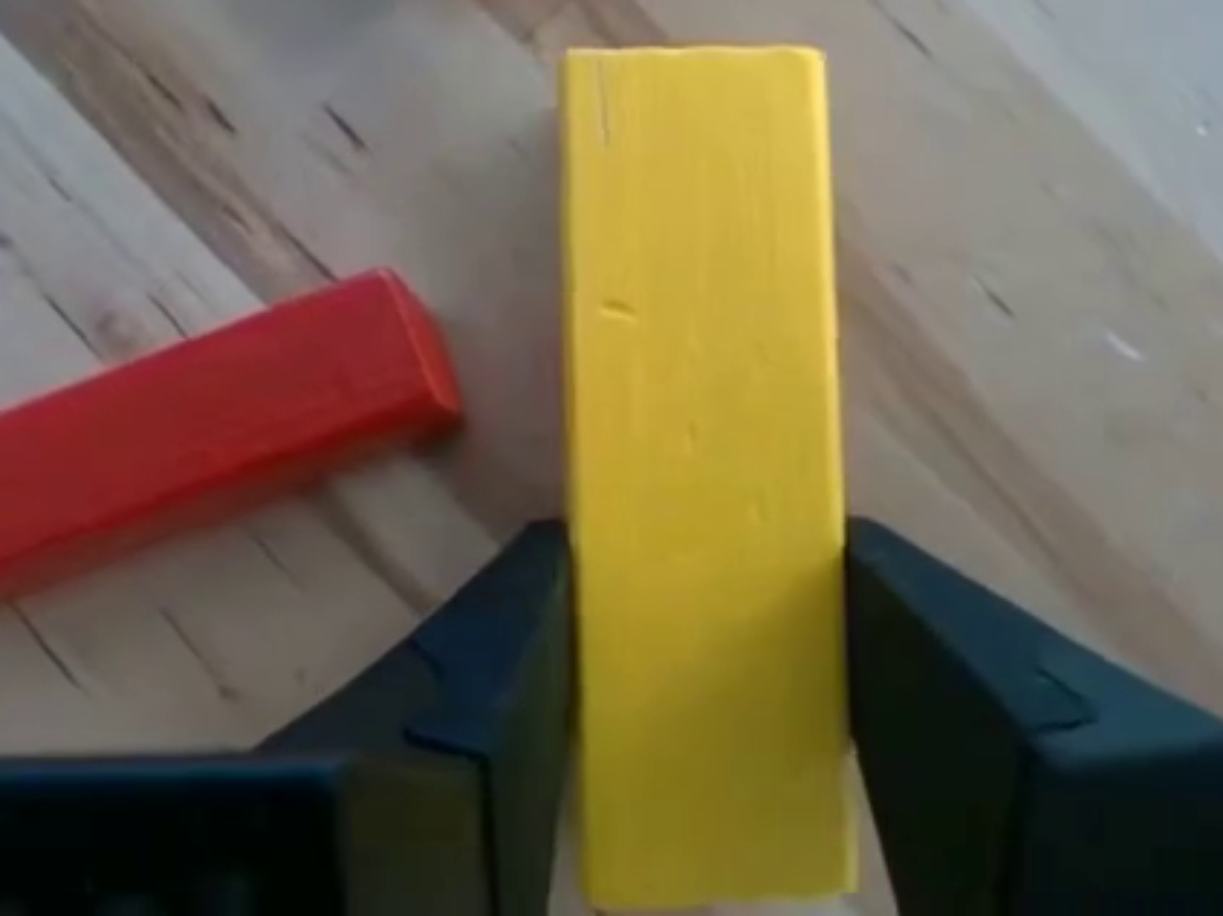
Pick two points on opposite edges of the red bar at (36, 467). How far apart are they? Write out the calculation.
Real size ≈ 1.8 cm
Opposite edges: (13, 407), (77, 572)
Size in the image = √((77 - 13)² + (572 - 407)²) = 177 px
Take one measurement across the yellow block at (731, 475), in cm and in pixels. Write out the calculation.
Real size ≈ 2.7 cm
Opposite edges: (570, 480), (838, 473)
Size in the image = √((838 - 570)² + (480 - 473)²) = 268 px
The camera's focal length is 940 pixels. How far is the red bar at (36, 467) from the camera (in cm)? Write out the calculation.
Distance = focal length × real size / size in the image = 940 × 1.8 / 177 = 9.6 cm
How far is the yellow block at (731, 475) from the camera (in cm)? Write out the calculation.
Distance = focal length × real size / size in the image = 940 × 2.7 / 268 = 9.5 cm
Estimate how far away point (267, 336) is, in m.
0.093
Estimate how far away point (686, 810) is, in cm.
9.2
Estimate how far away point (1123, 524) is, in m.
0.109
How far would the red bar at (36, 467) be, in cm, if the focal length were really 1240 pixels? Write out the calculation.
Distance = focal length × real size / size in the image = 1240 × 1.8 / 177 = 12.6 cm
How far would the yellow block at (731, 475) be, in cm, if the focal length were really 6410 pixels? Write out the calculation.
Distance = focal length × real size / size in the image = 6410 × 2.7 / 268 = 64.6 cm
